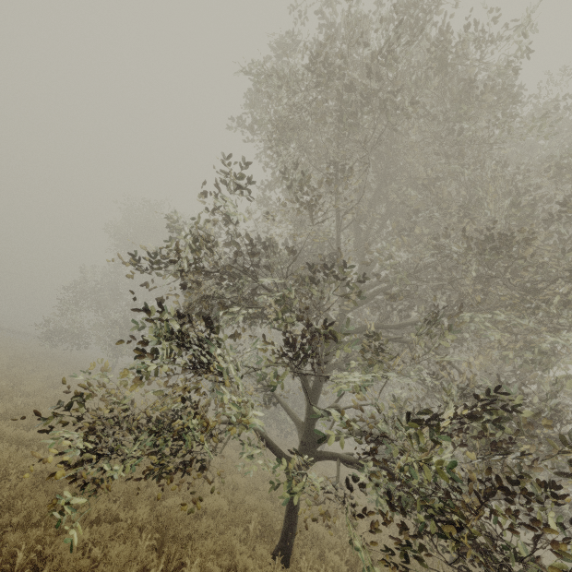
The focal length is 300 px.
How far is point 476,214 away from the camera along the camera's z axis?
7582 millimetres

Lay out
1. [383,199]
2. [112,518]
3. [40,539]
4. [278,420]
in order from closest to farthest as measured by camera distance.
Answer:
[40,539]
[112,518]
[383,199]
[278,420]

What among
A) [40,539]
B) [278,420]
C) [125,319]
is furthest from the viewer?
[125,319]

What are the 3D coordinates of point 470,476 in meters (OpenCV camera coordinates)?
(2.06, 2.13, 3.31)

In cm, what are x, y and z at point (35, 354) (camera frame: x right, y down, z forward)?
(-2107, 579, 2449)

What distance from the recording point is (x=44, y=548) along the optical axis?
4.55 m

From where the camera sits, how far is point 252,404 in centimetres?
389

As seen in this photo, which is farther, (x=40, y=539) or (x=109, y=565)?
(x=109, y=565)

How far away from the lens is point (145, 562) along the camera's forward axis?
16.6 ft

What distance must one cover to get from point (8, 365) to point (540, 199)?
83.5 ft

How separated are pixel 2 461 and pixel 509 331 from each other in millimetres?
11445

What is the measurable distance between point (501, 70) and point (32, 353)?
102 ft

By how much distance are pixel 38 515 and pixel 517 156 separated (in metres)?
14.1

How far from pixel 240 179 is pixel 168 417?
222 inches

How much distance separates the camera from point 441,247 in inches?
278

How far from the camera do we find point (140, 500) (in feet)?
21.9

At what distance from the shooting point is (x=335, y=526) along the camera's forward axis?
8.99 meters

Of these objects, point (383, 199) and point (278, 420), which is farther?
point (278, 420)

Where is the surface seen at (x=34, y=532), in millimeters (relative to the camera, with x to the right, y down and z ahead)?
(-3876, 3803, 4469)

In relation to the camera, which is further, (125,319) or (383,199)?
(125,319)

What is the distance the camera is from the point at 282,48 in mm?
8162

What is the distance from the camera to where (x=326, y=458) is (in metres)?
6.76
